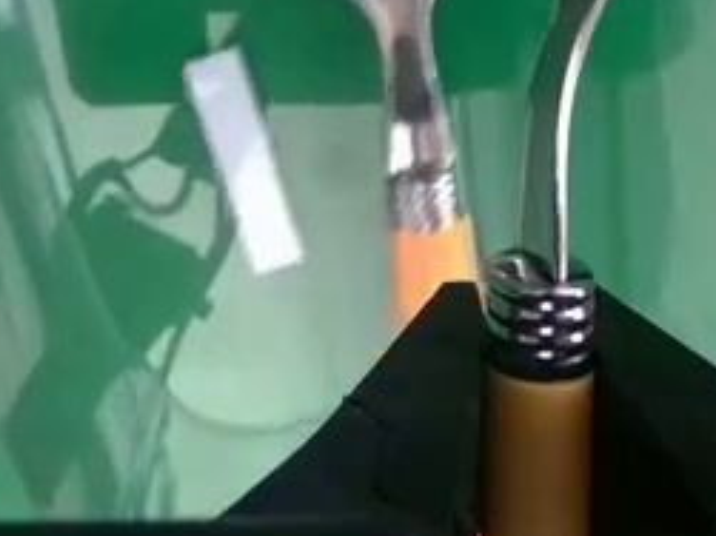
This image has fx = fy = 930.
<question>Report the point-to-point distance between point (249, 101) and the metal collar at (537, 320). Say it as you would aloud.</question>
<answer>eight centimetres</answer>
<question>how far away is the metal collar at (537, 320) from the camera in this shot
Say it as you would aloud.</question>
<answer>eight centimetres</answer>
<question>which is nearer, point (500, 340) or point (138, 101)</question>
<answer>point (500, 340)</answer>
